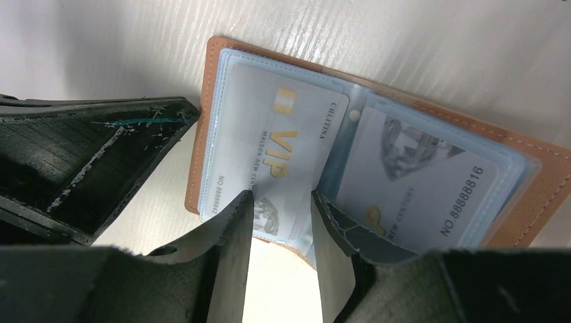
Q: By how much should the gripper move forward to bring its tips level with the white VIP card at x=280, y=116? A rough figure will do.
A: 2 cm
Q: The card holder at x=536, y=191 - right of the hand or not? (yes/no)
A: Yes
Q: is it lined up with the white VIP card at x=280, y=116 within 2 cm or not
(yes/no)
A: No
